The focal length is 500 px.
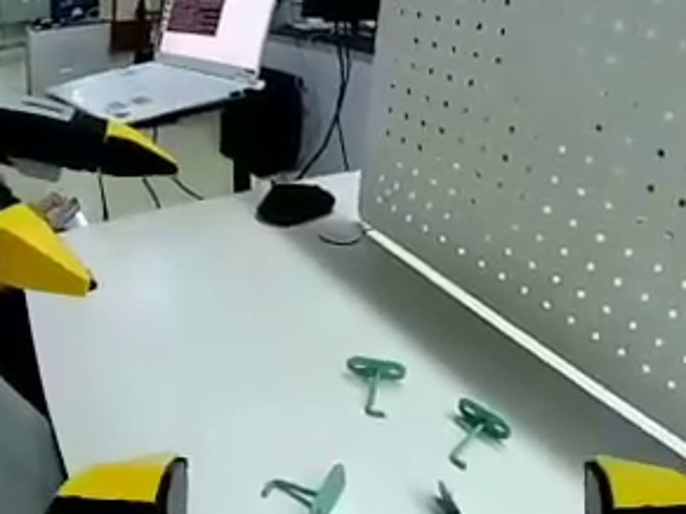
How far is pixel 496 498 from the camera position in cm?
28.5

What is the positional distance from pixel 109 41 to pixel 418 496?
4541 millimetres

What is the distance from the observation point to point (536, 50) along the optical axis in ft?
1.12

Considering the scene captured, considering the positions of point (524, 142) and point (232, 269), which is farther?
point (232, 269)

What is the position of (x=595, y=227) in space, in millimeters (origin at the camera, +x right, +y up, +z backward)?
(188, 21, -340)

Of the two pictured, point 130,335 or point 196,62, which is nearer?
point 130,335

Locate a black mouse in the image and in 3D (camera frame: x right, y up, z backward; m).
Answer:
(293, 206), at (-0.062, 0.063, -0.617)

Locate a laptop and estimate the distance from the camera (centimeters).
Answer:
[185,53], 83.9 centimeters

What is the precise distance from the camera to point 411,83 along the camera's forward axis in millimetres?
467

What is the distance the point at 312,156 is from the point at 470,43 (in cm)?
230.7

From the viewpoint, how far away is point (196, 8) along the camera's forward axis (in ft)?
2.64

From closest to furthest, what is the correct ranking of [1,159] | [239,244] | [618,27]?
[1,159]
[618,27]
[239,244]

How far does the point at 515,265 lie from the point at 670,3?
9.93 inches

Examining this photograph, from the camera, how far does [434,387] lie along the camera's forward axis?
14.77 inches

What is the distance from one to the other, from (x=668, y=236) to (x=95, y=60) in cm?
438.2

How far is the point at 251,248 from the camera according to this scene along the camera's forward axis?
0.54 metres

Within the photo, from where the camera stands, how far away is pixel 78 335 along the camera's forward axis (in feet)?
1.27

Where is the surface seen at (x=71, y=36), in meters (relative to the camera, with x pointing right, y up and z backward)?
(-2.285, 1.774, -3.397)

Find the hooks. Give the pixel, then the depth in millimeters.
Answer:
[376,378], 371 millimeters

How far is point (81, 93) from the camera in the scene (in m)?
0.72
